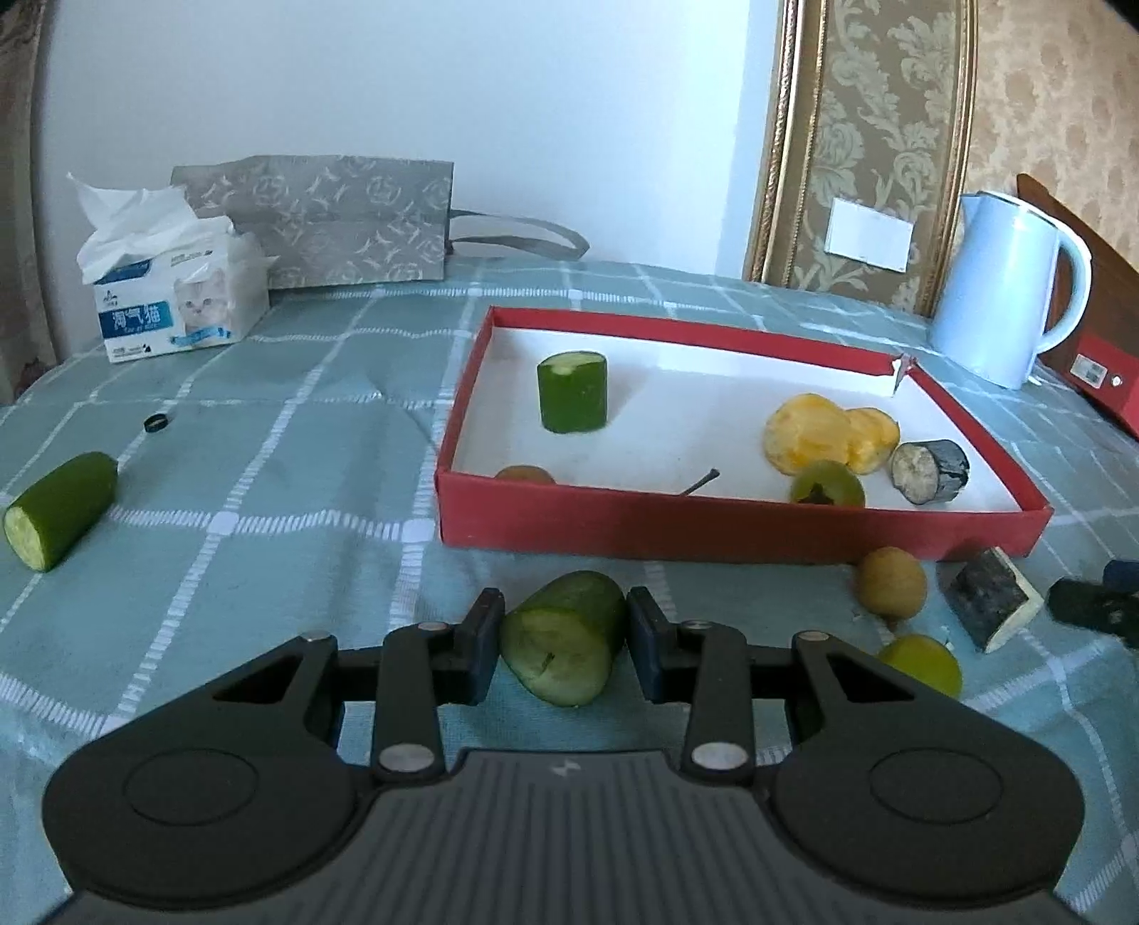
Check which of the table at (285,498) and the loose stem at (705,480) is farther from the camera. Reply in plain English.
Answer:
Given the table at (285,498) and the loose stem at (705,480), the farther one from the lens is the loose stem.
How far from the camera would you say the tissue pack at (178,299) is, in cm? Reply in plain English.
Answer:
The camera sees the tissue pack at (178,299) at a depth of 29.8 centimeters.
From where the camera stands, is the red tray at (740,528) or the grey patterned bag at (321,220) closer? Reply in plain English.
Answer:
Measured from the camera, the closer of the red tray at (740,528) and the grey patterned bag at (321,220) is the red tray.
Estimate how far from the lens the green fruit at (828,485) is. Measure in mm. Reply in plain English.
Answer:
From the lens, the green fruit at (828,485) is about 200 millimeters away.
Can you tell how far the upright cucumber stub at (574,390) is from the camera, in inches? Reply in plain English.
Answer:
The z-distance from the camera to the upright cucumber stub at (574,390) is 9.8 inches.
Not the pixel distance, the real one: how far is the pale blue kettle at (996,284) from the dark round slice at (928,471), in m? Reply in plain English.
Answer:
The dark round slice at (928,471) lies at a distance from the pale blue kettle at (996,284) of about 0.445 meters.
